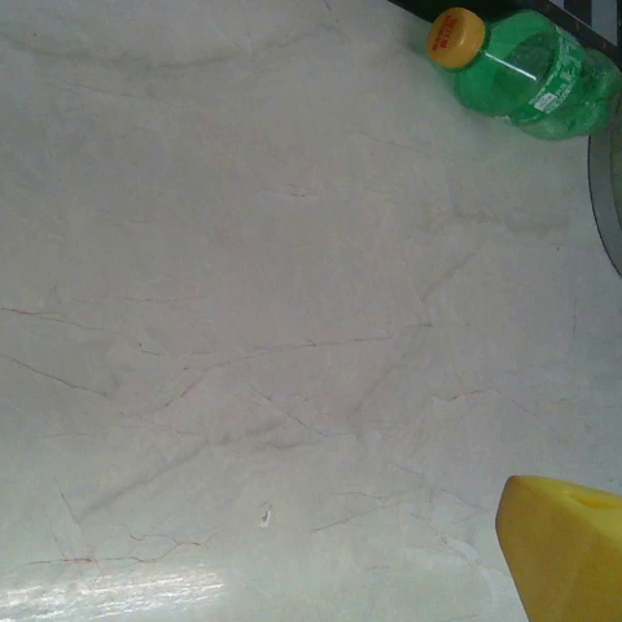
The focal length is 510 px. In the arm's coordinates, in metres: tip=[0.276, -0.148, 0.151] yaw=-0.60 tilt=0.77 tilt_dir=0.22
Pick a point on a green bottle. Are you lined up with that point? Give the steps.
Green bottle: at (520, 70)
Going straight down, the gripper lands at: (56, 424)
Error right in the image ≈ 0.247 m
Error up in the image ≈ 0.195 m
Image right, in the arm's axes = (cos(yaw), sin(yaw)) = (cos(-0.60), sin(-0.60)) = (0.825, -0.565)
Image up, in the arm's axes = (-sin(yaw), cos(yaw)) = (0.565, 0.825)
Move = error right × image right + error up × image up = 0.247 × (0.825, -0.565) + 0.195 × (0.565, 0.825) = (0.314, 0.021) m
Goal = tip + move = (0.276, -0.148) + (0.314, 0.021) = (0.590, -0.127) m
Distance to move = √(0.314² + 0.021²) = 0.315 m
Lined up (within 0.02 m)? 0.315 ≥ 0.02, so no
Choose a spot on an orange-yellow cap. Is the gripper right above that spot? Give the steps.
Orange-yellow cap: at (456, 35)
Going straight down, the gripper lands at: (56, 424)
Error right in the image ≈ 0.204 m
Error up in the image ≈ 0.209 m
Image right, in the arm's axes = (cos(yaw), sin(yaw)) = (cos(-0.60), sin(-0.60)) = (0.825, -0.565)
Image up, in the arm's axes = (-sin(yaw), cos(yaw)) = (0.565, 0.825)
Move = error right × image right + error up × image up = 0.204 × (0.825, -0.565) + 0.209 × (0.565, 0.825) = (0.286, 0.057) m
Goal = tip + move = (0.276, -0.148) + (0.286, 0.057) = (0.562, -0.091) m
Distance to move = √(0.286² + 0.057²) = 0.292 m
Lined up (within 0.02 m)? 0.292 ≥ 0.02, so no
